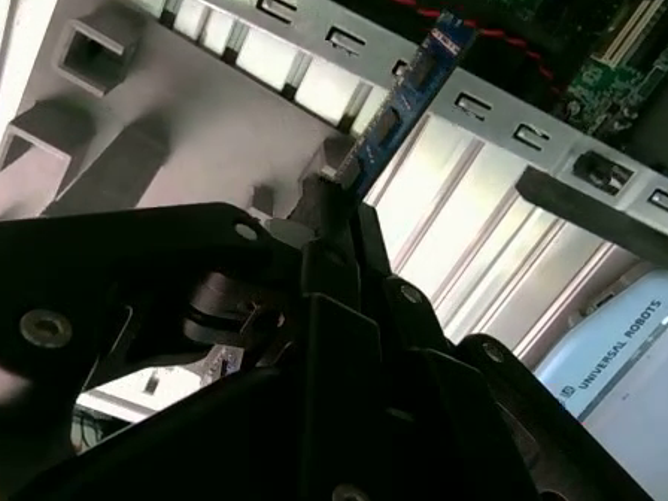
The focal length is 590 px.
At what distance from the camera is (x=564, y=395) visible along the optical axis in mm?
418

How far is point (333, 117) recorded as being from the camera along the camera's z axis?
1.179 feet

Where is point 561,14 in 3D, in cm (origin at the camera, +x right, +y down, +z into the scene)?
(11.2, -11.7, 30.0)

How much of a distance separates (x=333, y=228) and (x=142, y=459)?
0.267 feet

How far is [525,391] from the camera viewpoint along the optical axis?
4.62 inches

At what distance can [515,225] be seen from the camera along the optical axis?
0.398 metres

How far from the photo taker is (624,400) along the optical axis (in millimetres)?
433

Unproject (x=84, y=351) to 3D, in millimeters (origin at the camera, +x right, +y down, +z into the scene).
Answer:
(-31, 13, 72)

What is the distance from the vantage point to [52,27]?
0.322 metres

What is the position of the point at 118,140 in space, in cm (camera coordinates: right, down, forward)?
(-12.5, -6.4, 33.6)

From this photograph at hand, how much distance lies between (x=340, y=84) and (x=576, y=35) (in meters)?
0.129

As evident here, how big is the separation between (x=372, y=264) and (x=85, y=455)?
0.084 metres

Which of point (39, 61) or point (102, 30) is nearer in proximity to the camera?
point (102, 30)

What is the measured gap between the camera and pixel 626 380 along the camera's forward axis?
42.2 cm

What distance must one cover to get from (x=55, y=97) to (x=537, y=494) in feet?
1.132

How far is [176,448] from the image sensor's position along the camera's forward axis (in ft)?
0.228

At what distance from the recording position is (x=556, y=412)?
116 millimetres

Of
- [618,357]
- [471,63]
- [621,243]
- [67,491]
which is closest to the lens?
[67,491]

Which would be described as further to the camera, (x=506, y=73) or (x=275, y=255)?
(x=506, y=73)

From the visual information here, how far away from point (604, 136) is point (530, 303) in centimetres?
12.7

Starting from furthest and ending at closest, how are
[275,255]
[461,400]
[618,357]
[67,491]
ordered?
[618,357] → [275,255] → [461,400] → [67,491]

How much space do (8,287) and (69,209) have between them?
0.608 ft

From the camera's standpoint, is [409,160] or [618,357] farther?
[618,357]
